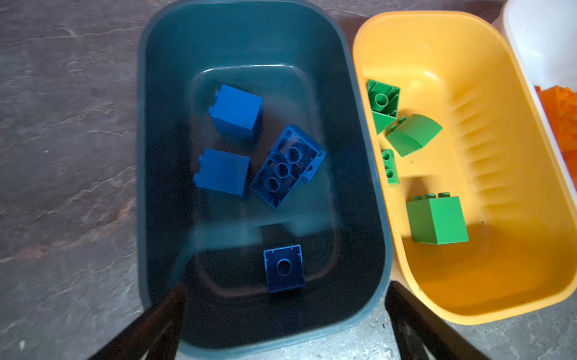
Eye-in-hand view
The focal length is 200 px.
In the picture, is the green lego near (435, 214) further left or further right than the blue lego near (283, 259)?
Right
Judging by the photo, are the gripper fingertips left of the blue brick near (221, 175) or right of it?
Right
To end up at the green lego near (435, 214), should the dark teal container near (267, 48) be nudged left or right?
Right
Tell me whether the blue lego near (283, 259) needs to go down or up in the image to reach the blue brick near (221, 175).
Up
To land on the dark teal container near (267, 48), should the blue lego near (283, 259) move up or down on screen?
Up
